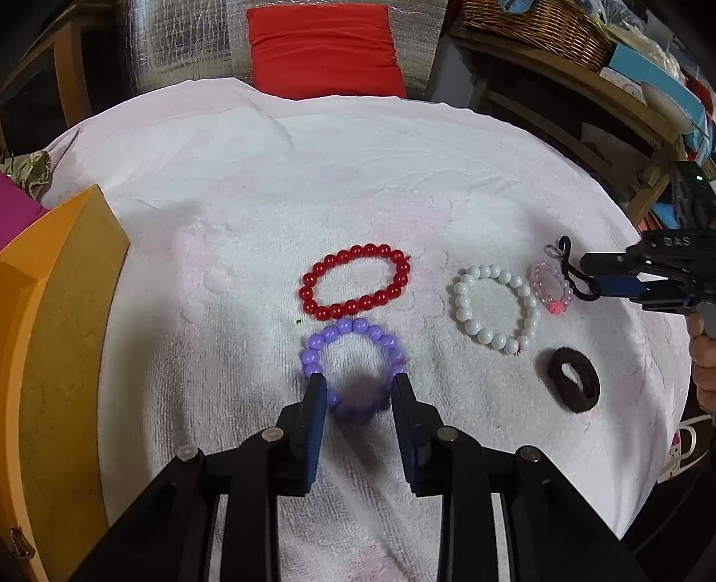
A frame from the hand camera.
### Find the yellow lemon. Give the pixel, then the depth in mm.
The camera can't see the yellow lemon from here.

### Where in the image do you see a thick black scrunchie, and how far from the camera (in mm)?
(558, 370), 137 millimetres

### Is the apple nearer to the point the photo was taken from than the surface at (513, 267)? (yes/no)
I can't tell, because I don't see any apple.

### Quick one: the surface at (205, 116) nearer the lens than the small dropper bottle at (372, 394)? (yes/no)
No small dropper bottle in view, so I can't say.

